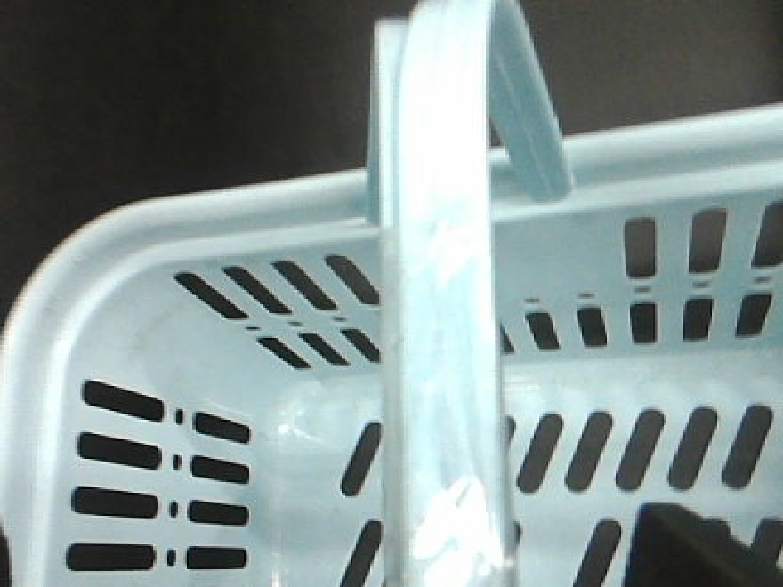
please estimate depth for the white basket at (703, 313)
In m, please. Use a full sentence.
The camera sees the white basket at (703, 313) at a depth of 0.294 m.
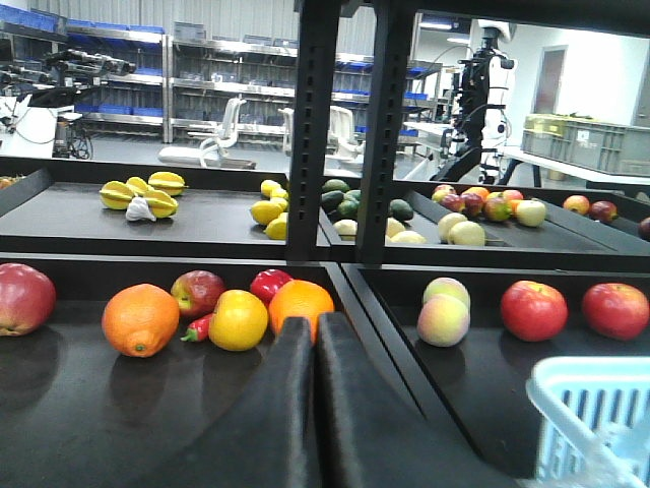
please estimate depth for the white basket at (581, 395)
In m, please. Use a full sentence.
The camera sees the white basket at (581, 395) at a depth of 0.448 m.
